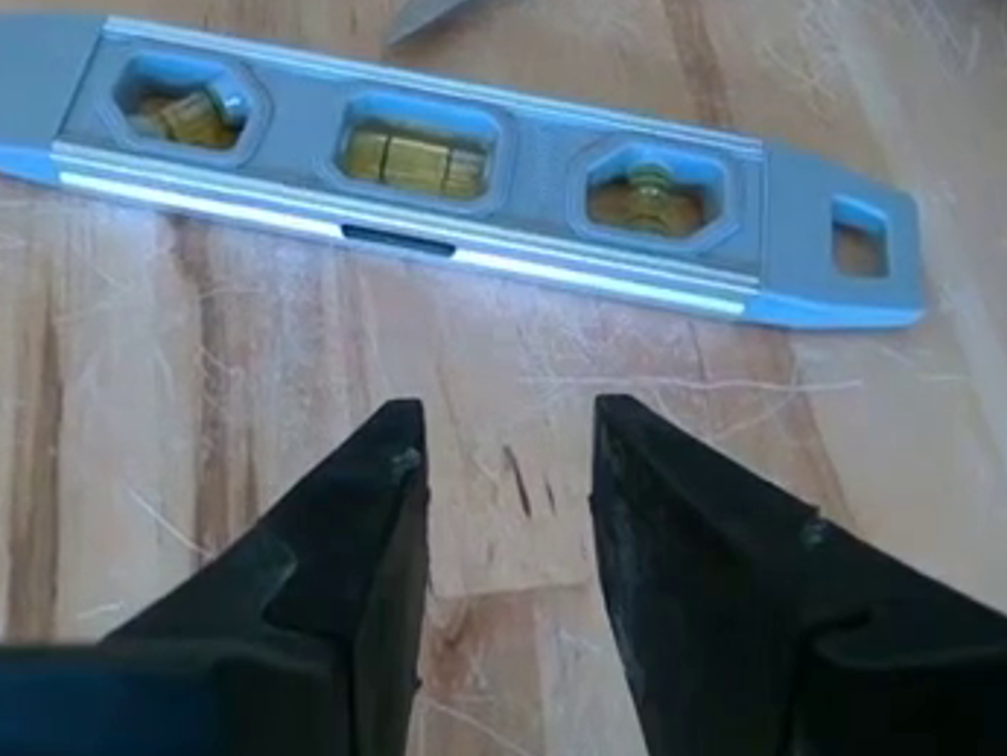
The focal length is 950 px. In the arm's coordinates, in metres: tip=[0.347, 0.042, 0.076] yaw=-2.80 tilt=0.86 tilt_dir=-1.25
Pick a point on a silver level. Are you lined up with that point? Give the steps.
Silver level: at (415, 162)
Spot straight below the gripper: (461, 578)
Gap right in the picture ≈ -0.010 m
Gap up in the picture ≈ 0.088 m
Picture right, in the arm's axes = (cos(yaw), sin(yaw)) = (cos(-2.80), sin(-2.80)) = (-0.942, -0.335)
Picture up, in the arm's axes = (-sin(yaw), cos(yaw)) = (0.335, -0.942)
Move = gap right * picture right + gap up * picture up = -0.010 * (-0.942, -0.335) + 0.088 * (0.335, -0.942) = (0.039, -0.080) m
Goal = tip + move = (0.347, 0.042) + (0.039, -0.080) = (0.386, -0.038) m
Length of the move = sqrt(0.039^2 + (-0.080)^2) = 0.089 m
Lined up (within 0.02 m)? 0.089 >= 0.02, so no
